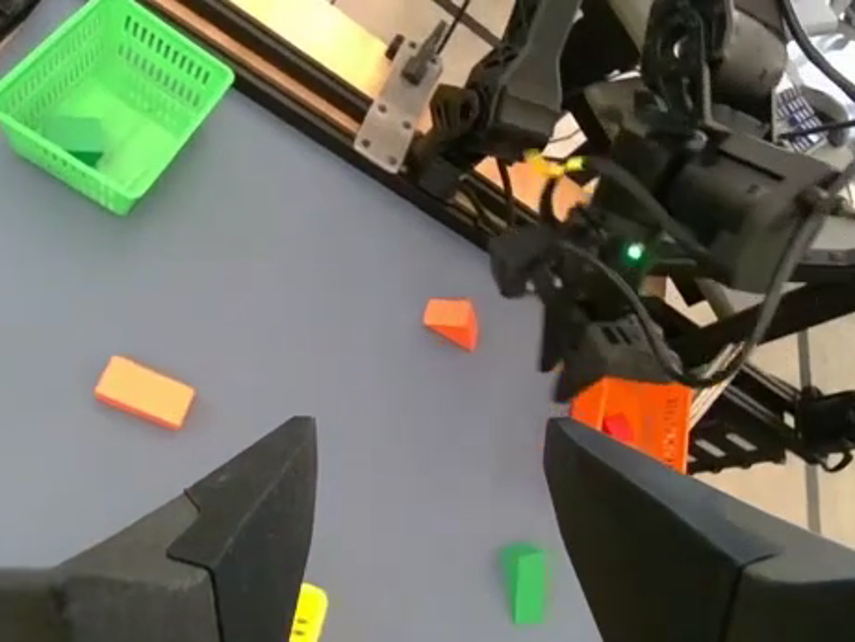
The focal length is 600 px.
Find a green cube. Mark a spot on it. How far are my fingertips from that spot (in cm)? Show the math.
Where the fingertips would meet: pixel (431, 444), depth ≈ 11.0 cm
Green cube: pixel (525, 563), depth ≈ 50.7 cm
Ahead = object depth − fingertip depth = 50.7 − 11.0 = 39.7 cm
Right of the fingertips ≈ 11.7 cm
Down from the fingertips ≈ 17.1 cm
Straight-line distance = √(ahead² + right² + down²) = √(39.7² + 11.7² + 17.1²) = 44.8 cm
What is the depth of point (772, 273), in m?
0.34
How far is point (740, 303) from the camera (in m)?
0.68
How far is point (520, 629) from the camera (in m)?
0.51
